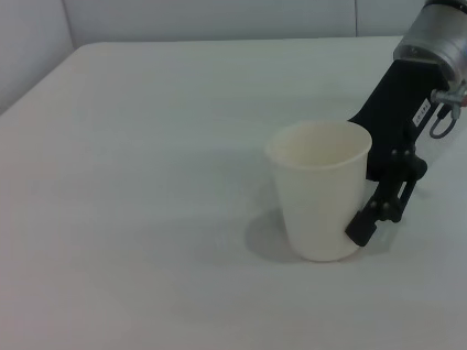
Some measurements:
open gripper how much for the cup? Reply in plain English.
It measures about 0.059 meters.
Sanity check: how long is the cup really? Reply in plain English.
Estimated 0.098 meters.
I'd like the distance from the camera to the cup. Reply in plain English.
0.429 meters or so.
